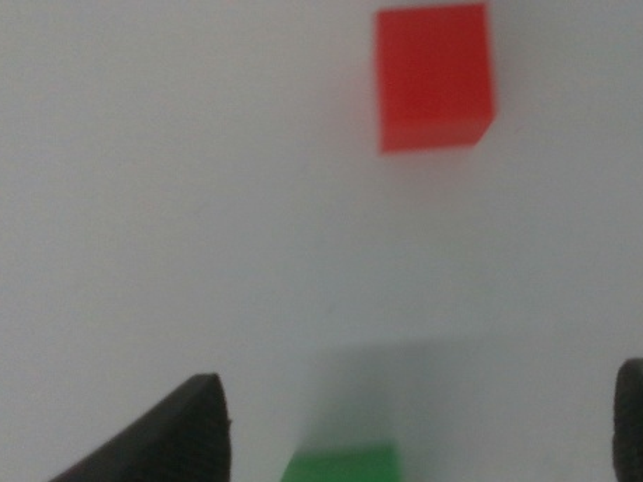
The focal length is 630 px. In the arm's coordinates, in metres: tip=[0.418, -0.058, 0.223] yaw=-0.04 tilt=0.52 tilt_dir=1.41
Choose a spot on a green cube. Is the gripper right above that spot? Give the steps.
Green cube: pixel (339, 474)
Spot straight below the gripper: (396, 365)
Offset right in the picture ≈ -0.027 m
Offset up in the picture ≈ -0.044 m
Picture right, in the arm's axes = (cos(yaw), sin(yaw)) = (cos(-0.04), sin(-0.04)) = (0.999, -0.040)
Picture up, in the arm's axes = (-sin(yaw), cos(yaw)) = (0.040, 0.999)
Move = offset right · picture right + offset up · picture up = -0.027 · (0.999, -0.040) + (-0.044) · (0.040, 0.999) = (-0.029, -0.043) m
New position = tip + move = (0.418, -0.058) + (-0.029, -0.043) = (0.389, -0.101) m
Length of the move = √((-0.029)² + (-0.043)²) = 0.052 m
Lined up (within 0.02 m)? 0.052 ≥ 0.02, so no
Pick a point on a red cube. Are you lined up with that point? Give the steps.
Red cube: pixel (434, 73)
Spot straight below the gripper: (396, 365)
Offset right in the picture ≈ 0.020 m
Offset up in the picture ≈ 0.125 m
Picture right, in the arm's axes = (cos(yaw), sin(yaw)) = (cos(-0.04), sin(-0.04)) = (0.999, -0.040)
Picture up, in the arm's axes = (-sin(yaw), cos(yaw)) = (0.040, 0.999)
Move = offset right · picture right + offset up · picture up = 0.020 · (0.999, -0.040) + 0.125 · (0.040, 0.999) = (0.025, 0.124) m
New position = tip + move = (0.418, -0.058) + (0.025, 0.124) = (0.443, 0.066) m
Length of the move = √(0.025² + 0.124²) = 0.126 m
Lined up (within 0.02 m)? 0.126 ≥ 0.02, so no
